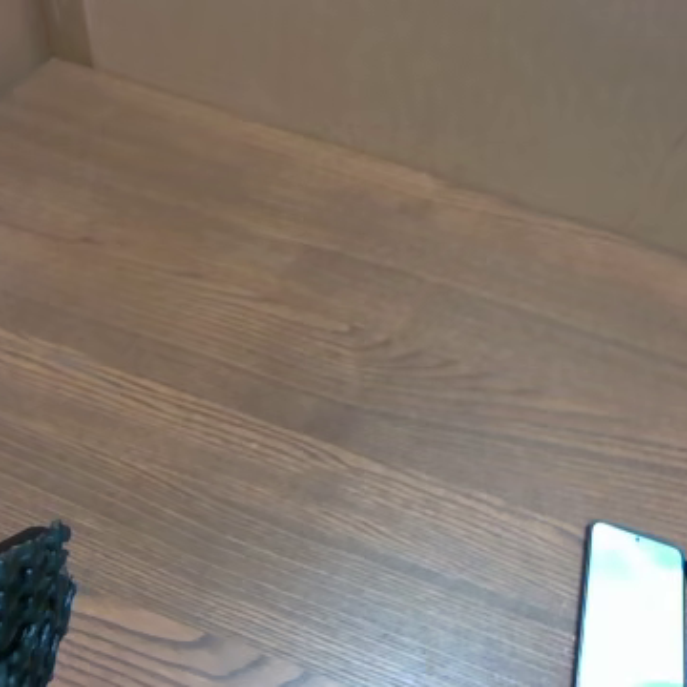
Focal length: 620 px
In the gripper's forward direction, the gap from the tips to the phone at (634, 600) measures 10.1 inches.
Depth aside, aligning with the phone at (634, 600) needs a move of 7.9 inches to the right and 11.8 inches down.
